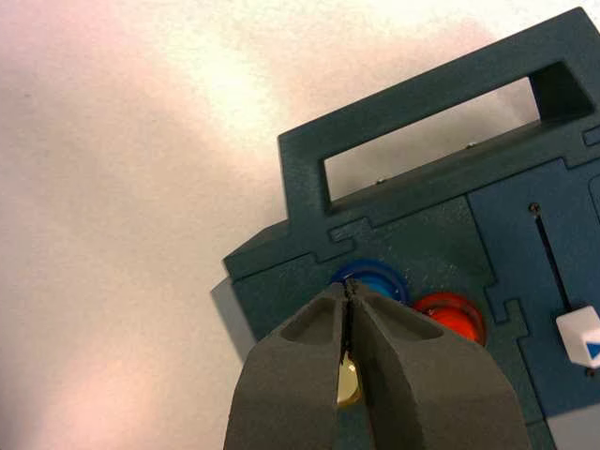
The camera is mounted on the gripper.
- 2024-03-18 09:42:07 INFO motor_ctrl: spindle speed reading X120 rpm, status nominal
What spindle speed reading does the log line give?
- X120 rpm
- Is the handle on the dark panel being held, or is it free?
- It is free.
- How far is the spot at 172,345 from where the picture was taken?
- approximately 0.276 m
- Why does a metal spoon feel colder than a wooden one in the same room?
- Metal conducts heat away from your hand faster than wood does.
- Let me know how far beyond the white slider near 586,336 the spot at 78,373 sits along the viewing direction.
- approximately 0.155 m
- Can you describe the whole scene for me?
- A dark panel with a large handle along one edge rests on a pale, shiny surface. It has round blue and red buttons and a white block beside a thin slot. Dark gripper fingers reach in from the bottom of the view, partly covering the panel.
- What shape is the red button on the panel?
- The red button is round.
